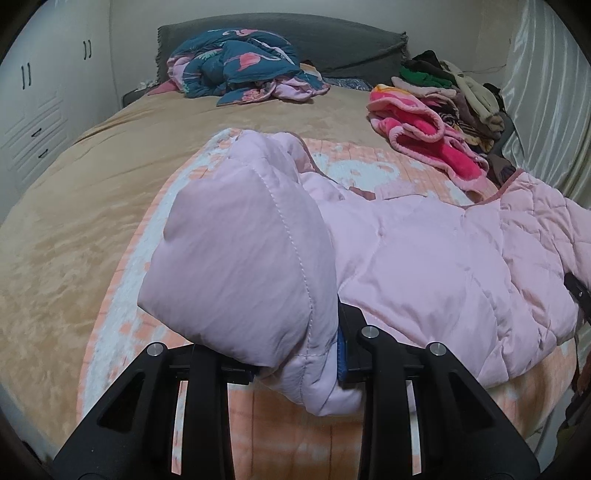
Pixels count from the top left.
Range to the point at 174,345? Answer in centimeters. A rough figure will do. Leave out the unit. 20
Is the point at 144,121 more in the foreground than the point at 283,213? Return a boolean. False
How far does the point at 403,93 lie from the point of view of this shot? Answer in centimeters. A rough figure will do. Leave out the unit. 71
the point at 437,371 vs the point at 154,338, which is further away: point at 154,338
